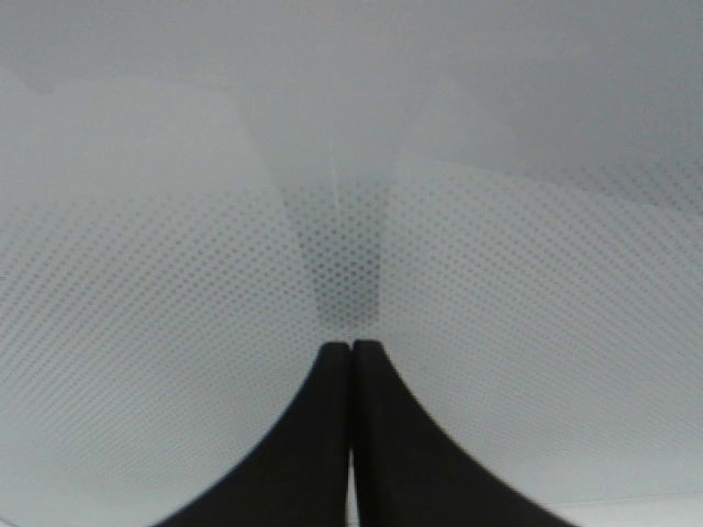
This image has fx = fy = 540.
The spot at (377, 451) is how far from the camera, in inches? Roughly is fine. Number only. 3
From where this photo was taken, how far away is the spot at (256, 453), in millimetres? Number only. 76
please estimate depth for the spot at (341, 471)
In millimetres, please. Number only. 72
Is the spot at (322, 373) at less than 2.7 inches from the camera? nope
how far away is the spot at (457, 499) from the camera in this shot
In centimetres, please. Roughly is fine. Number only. 6
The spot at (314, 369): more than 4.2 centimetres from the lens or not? yep
